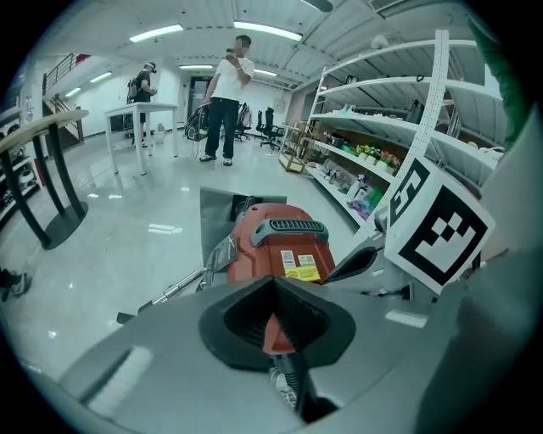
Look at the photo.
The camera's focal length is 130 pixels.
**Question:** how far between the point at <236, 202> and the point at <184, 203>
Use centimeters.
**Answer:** 77.3 cm.

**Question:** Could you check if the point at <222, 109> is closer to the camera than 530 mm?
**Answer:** Nope.

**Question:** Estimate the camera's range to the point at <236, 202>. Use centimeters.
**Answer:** 34.6 cm.

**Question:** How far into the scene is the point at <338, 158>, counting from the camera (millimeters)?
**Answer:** 2016 mm.

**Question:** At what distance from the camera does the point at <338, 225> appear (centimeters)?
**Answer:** 113.9 cm.

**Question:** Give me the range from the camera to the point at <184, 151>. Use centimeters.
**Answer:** 189.5 cm.

